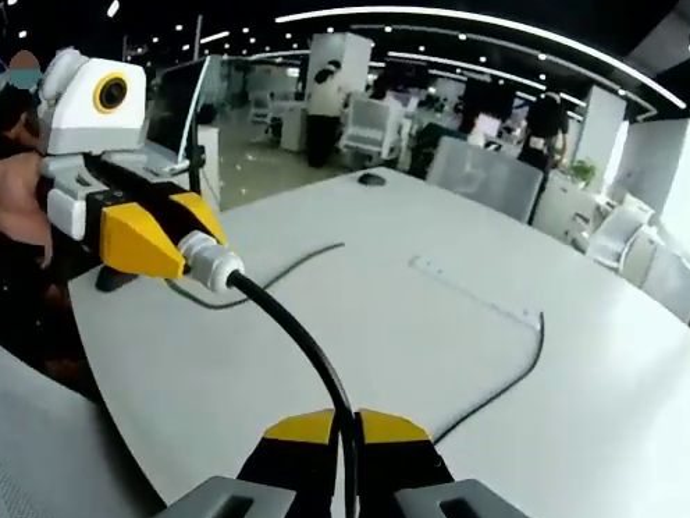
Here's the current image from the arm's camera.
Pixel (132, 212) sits 12.1 cm from the camera.
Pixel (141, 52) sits 321.9 cm from the camera.
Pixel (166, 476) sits 19.8 cm from the camera.
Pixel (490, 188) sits 101.7 cm from the camera.
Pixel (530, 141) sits 237.3 cm from the camera.
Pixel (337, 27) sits 451.6 cm from the camera.
